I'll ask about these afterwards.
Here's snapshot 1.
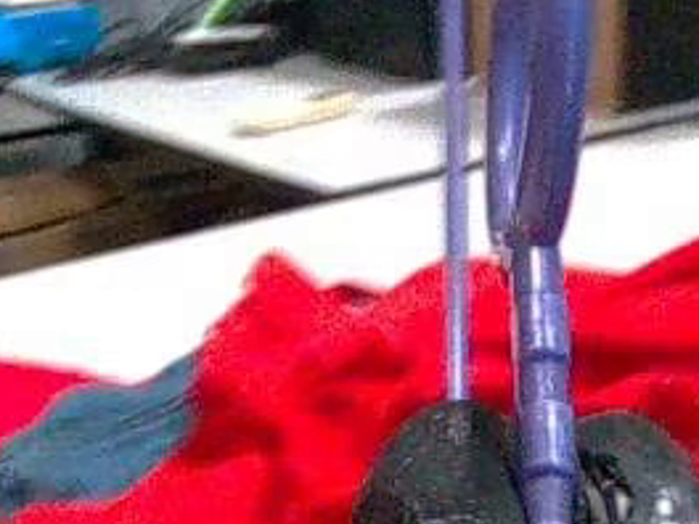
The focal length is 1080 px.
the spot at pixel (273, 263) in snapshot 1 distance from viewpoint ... 0.424 metres.
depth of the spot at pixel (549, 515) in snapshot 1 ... 0.073 metres.
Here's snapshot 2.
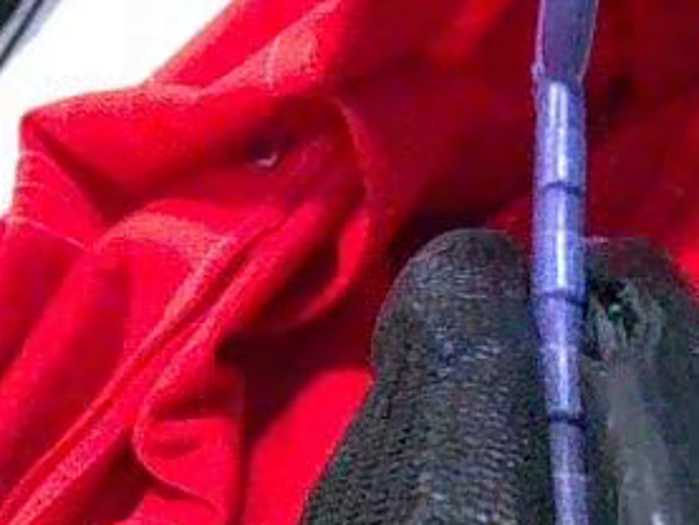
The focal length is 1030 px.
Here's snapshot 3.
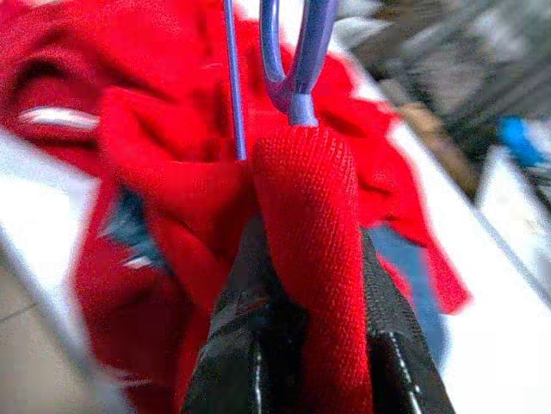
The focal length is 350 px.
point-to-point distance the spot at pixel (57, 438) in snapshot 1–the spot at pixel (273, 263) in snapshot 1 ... 0.110 metres.
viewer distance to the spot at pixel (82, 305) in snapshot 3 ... 0.178 metres.
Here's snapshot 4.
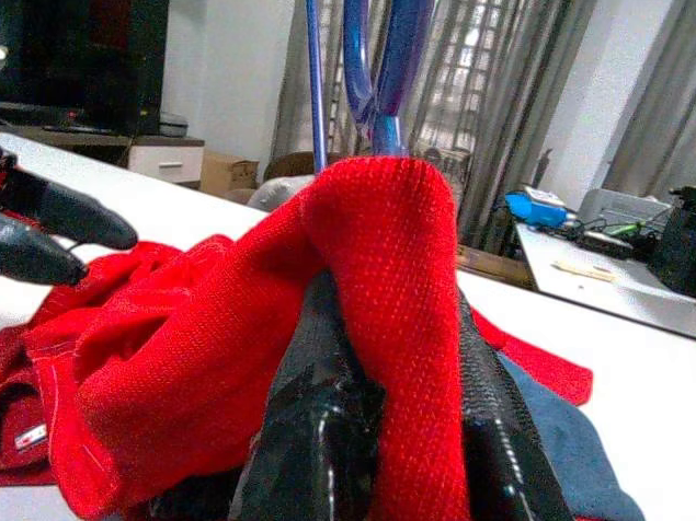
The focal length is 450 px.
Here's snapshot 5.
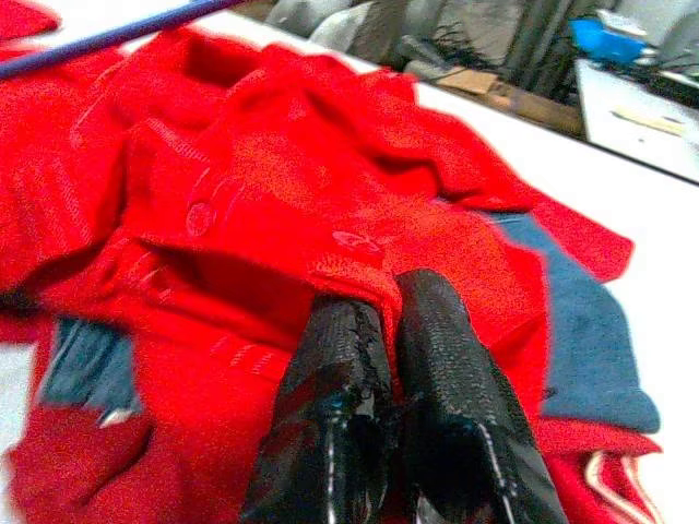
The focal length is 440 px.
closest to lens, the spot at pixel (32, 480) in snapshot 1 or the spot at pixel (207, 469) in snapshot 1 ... The spot at pixel (207, 469) in snapshot 1.
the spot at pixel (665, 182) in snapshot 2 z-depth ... 0.198 metres.
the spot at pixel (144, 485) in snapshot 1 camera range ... 0.287 metres.
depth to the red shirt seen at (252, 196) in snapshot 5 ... 0.115 metres.
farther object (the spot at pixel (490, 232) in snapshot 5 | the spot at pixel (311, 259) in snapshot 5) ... The spot at pixel (490, 232) in snapshot 5.
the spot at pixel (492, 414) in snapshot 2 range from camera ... 0.066 metres.
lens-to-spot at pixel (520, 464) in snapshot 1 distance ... 0.078 metres.
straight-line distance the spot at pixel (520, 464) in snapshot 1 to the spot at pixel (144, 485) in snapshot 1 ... 0.224 metres.
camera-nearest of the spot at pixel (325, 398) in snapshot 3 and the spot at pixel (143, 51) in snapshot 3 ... The spot at pixel (325, 398) in snapshot 3.
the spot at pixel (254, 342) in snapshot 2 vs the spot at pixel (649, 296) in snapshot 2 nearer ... The spot at pixel (649, 296) in snapshot 2.
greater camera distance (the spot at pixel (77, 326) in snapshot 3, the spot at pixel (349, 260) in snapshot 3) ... The spot at pixel (77, 326) in snapshot 3.
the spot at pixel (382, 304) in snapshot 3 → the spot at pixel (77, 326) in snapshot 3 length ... 0.183 metres.
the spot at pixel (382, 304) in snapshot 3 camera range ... 0.062 metres.
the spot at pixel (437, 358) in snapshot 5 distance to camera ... 0.064 metres.
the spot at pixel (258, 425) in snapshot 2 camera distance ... 0.198 metres.
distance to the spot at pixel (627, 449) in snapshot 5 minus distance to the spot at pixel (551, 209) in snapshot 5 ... -0.201 metres.
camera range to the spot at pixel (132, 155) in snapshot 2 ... 0.211 metres.
